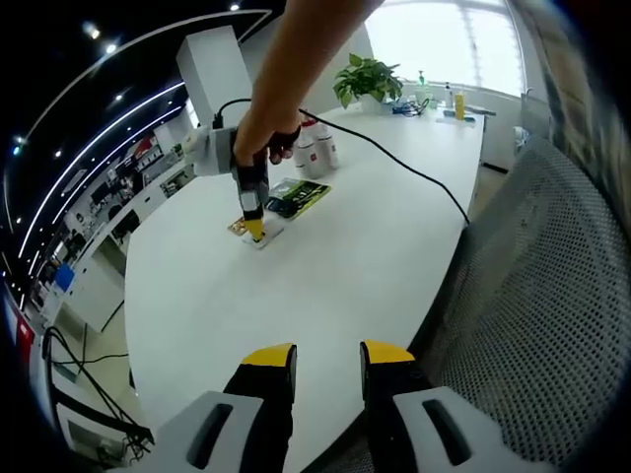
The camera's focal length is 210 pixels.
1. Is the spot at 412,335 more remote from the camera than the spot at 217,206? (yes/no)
no
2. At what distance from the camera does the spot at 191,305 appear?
approximately 26.0cm
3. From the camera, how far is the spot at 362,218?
approximately 30.6cm
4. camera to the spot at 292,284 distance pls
approximately 25.0cm
